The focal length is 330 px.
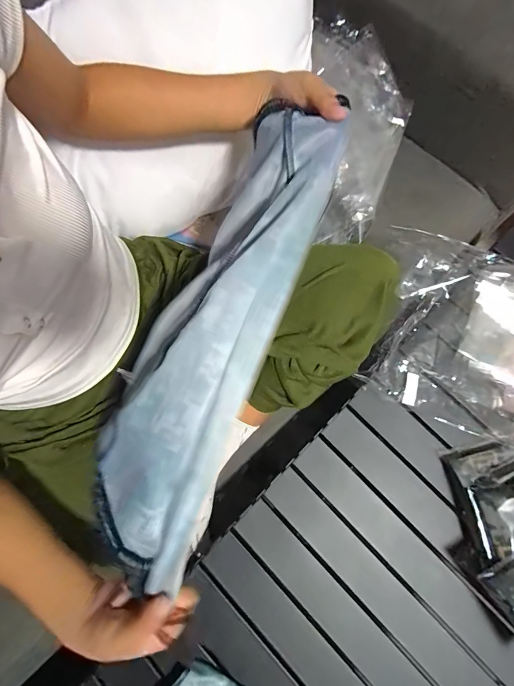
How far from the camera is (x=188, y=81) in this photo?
0.345 m

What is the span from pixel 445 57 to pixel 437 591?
0.760 meters

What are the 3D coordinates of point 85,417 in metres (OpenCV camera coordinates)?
(-0.226, 0.098, 0.433)

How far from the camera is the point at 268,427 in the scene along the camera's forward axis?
1.775ft

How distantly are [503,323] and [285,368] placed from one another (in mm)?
334

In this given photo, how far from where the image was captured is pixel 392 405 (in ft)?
1.559

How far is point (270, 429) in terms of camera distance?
1.792 feet

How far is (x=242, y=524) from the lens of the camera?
44.9 cm

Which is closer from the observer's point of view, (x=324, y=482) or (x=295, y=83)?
(x=295, y=83)

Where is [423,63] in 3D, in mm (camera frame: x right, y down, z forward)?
(264, -443, 523)

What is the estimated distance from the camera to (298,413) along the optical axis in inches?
22.02

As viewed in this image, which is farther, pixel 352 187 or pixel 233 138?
pixel 352 187

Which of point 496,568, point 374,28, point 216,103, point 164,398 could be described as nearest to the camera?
point 164,398

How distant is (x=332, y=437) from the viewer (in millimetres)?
474

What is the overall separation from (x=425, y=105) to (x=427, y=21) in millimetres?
107

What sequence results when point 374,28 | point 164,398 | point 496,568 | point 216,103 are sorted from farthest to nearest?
1. point 374,28
2. point 496,568
3. point 216,103
4. point 164,398

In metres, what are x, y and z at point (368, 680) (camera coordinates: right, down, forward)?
(0.139, 0.418, 0.409)

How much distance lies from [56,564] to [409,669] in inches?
17.16

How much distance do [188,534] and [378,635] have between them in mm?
330

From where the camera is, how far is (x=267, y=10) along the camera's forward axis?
394mm

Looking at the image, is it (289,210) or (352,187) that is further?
(352,187)

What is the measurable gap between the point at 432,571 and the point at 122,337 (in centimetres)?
49.5

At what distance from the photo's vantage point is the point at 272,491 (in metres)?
0.458
